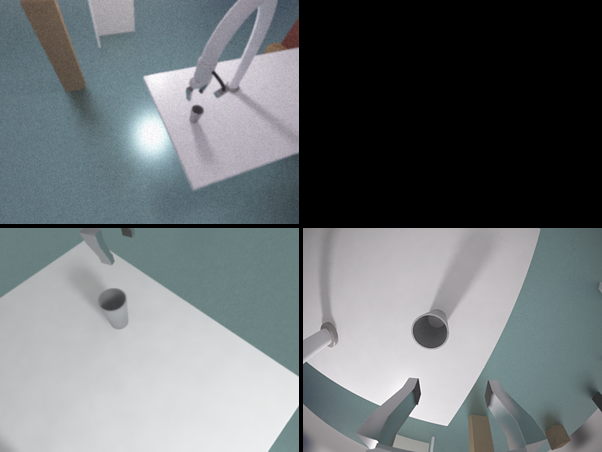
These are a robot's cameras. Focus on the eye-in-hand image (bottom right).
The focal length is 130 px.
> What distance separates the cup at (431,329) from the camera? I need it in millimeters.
approximately 295 millimeters
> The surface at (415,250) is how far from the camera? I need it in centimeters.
approximately 24.3 centimeters
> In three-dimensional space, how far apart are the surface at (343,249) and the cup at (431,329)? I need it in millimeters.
approximately 355 millimeters
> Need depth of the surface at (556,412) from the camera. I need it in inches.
approximately 58.5 inches
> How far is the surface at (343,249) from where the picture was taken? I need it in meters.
approximately 0.226 meters
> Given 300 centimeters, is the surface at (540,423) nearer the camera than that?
yep
